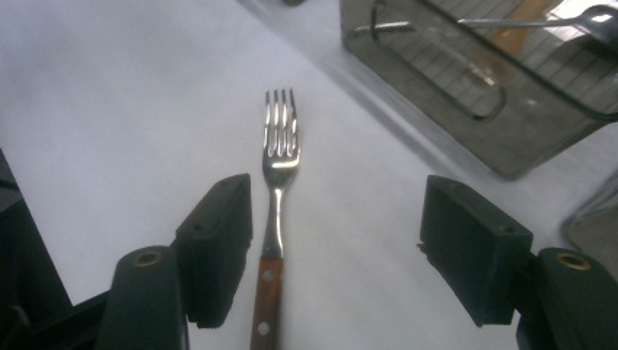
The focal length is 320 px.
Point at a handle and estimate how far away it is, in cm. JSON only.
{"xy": [264, 330], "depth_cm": 16.8}
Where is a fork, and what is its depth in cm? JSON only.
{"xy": [282, 145], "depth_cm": 21.1}
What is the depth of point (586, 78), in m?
0.199
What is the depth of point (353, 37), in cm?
21.0
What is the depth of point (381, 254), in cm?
18.1
